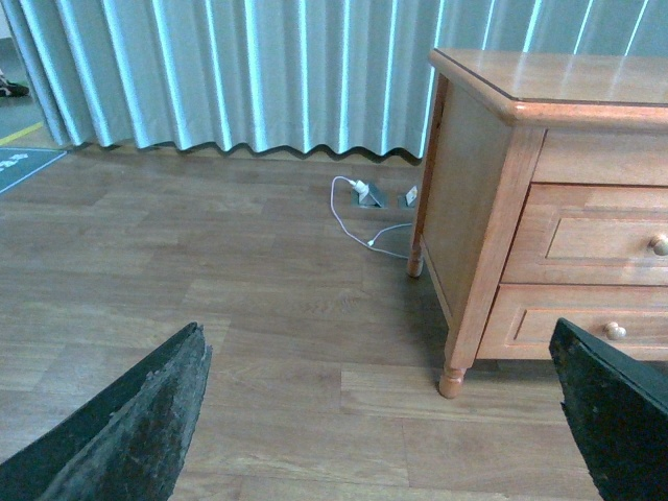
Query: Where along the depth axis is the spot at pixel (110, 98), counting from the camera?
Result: 1.604 meters
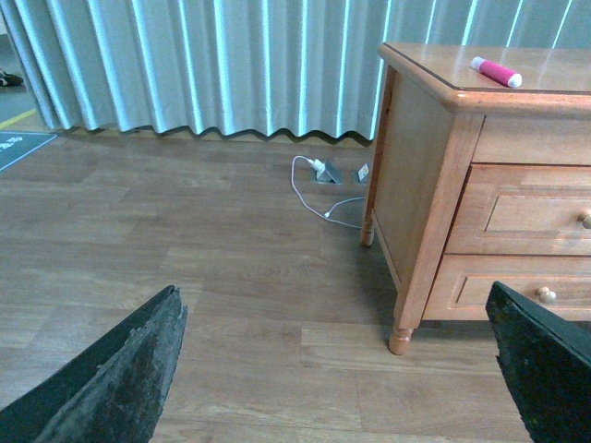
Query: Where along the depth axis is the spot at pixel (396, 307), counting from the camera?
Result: 0.681 meters
